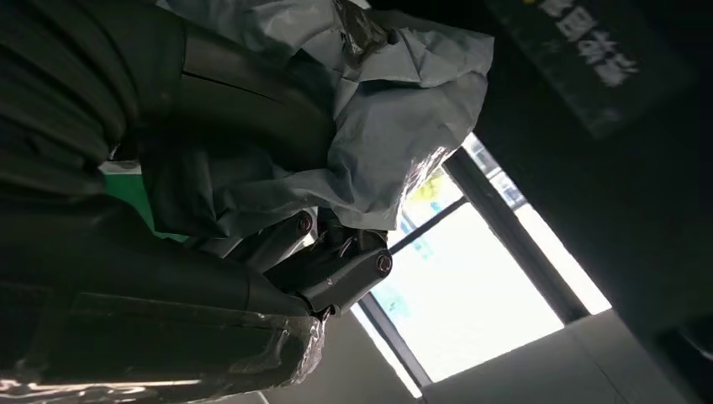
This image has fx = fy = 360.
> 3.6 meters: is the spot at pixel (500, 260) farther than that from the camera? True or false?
false
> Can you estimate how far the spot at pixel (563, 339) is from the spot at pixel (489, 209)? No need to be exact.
~0.9 meters
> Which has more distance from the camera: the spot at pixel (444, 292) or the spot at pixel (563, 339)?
the spot at pixel (444, 292)
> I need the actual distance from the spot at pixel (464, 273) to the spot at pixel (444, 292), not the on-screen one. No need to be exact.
~0.2 meters
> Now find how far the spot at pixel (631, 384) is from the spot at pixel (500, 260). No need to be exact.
~0.9 meters
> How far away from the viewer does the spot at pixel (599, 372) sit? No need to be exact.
~2.0 meters
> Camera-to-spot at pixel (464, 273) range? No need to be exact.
~2.4 meters
